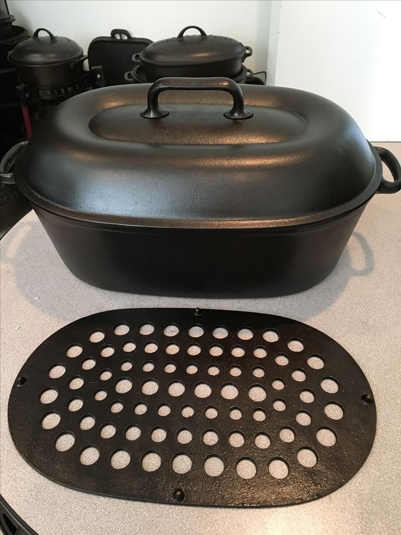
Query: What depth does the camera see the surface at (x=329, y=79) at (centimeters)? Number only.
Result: 129.8
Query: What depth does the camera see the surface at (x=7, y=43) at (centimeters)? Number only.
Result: 141.1
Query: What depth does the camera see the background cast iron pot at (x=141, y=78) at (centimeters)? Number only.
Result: 113.2
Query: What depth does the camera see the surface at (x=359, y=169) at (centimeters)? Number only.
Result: 64.1
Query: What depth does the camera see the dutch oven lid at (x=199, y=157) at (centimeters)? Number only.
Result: 61.2
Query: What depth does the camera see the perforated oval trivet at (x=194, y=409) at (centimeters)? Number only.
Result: 60.7
